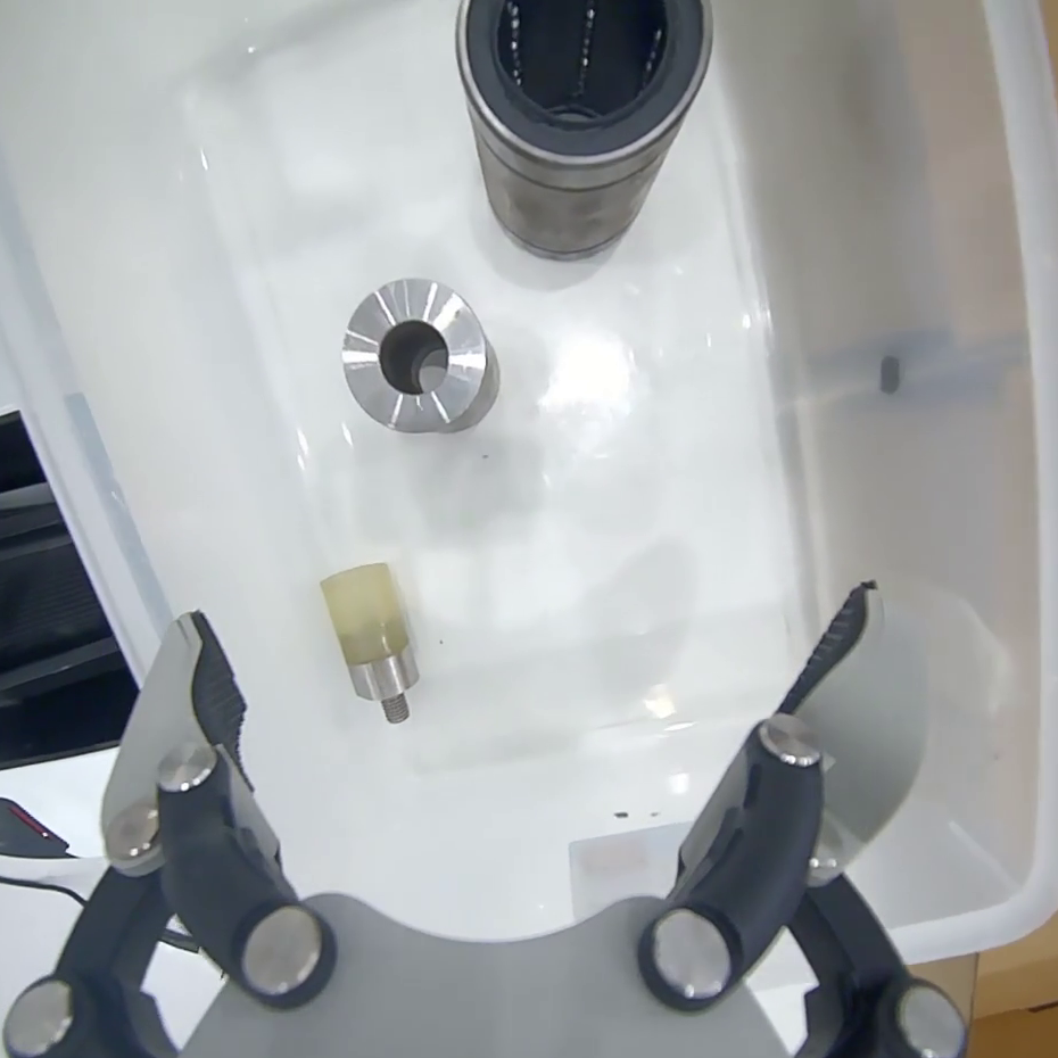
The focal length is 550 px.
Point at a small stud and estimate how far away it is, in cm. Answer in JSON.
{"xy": [370, 639], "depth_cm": 20.3}
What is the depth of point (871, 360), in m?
0.137
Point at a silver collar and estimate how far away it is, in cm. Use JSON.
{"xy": [419, 357], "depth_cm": 15.1}
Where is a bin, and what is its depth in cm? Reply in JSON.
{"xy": [1038, 453], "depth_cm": 9.4}
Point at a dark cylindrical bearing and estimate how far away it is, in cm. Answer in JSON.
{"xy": [580, 123], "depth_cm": 10.9}
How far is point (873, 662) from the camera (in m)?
0.086
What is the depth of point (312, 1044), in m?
0.050
